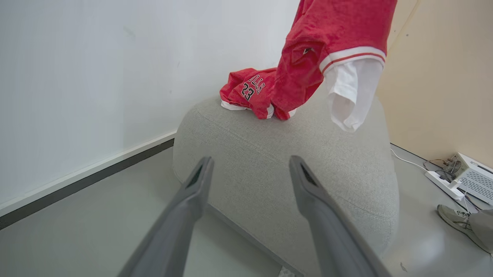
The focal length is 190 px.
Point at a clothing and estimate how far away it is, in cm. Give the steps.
Position in the image: (337, 35)
Edge pixels: (286, 38), (382, 69)
Apparent size = √((382 − 286)² + (69 − 38)²) = 101 px
Physical size ≈ 14.2 cm
Depth = focal length × physical size / apparent size = 190 × 14.2 / 101 = 26.7 cm
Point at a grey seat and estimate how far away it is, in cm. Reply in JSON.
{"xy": [250, 144], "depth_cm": 41.1}
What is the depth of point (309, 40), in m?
0.267
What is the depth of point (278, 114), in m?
0.458
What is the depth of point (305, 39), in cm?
26.6
